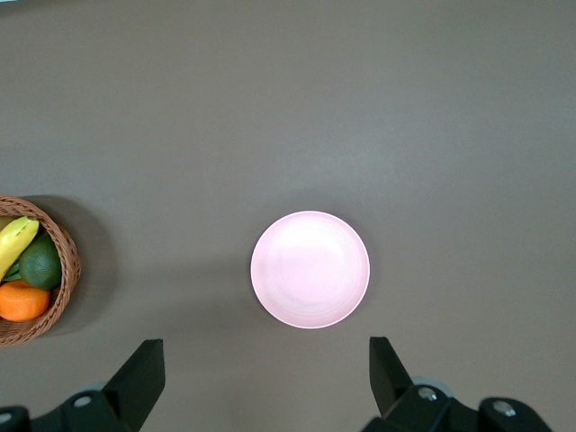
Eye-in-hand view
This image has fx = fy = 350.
Q1. how much to nudge the hand left or right for the pink plate near (x=311, y=270)
A1. Should be 5.2 cm to the right.

Q2. What's the forward offset of the pink plate near (x=311, y=270) from the fingertips along the tool axis?
A2. About 42.6 cm along the axis.

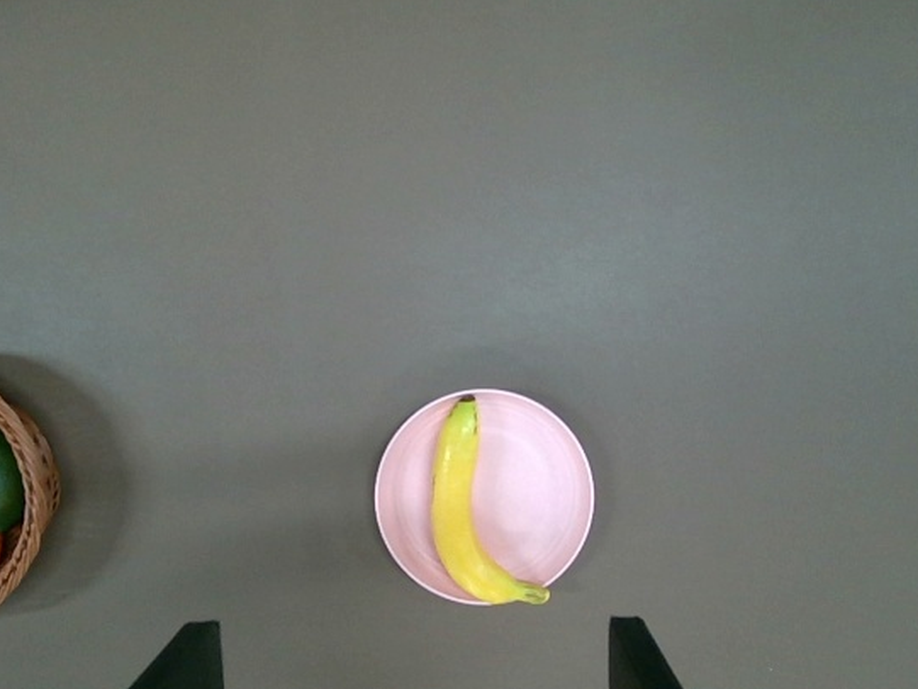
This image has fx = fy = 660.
Q3. how much to nudge the hand left or right for the banana near (x=464, y=525)
A3. Should be 1.9 cm to the right.

Q4. What's the forward offset of the banana near (x=464, y=525) from the fingertips along the tool axis?
A4. About 41.8 cm along the axis.

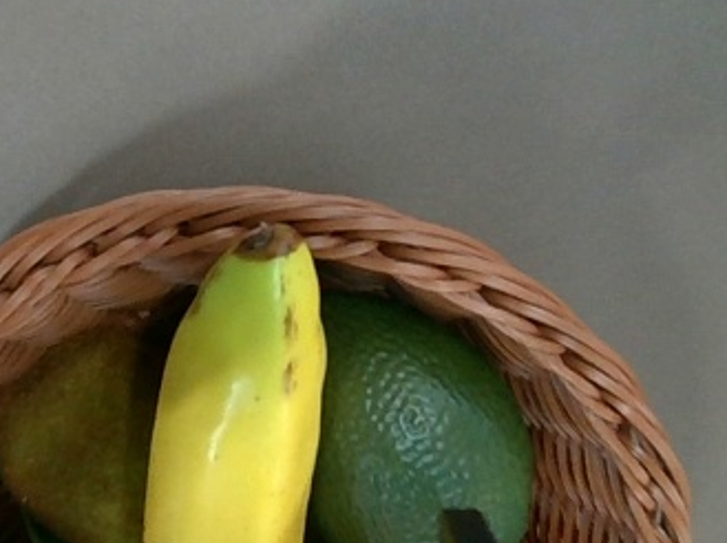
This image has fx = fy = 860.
Q5. how much to nudge the hand left or right for the banana near (x=233, y=528)
A5. Should be 0.2 cm to the right.

Q6. What's the forward offset of the banana near (x=233, y=528) from the fingertips along the tool axis?
A6. About 3.0 cm along the axis.

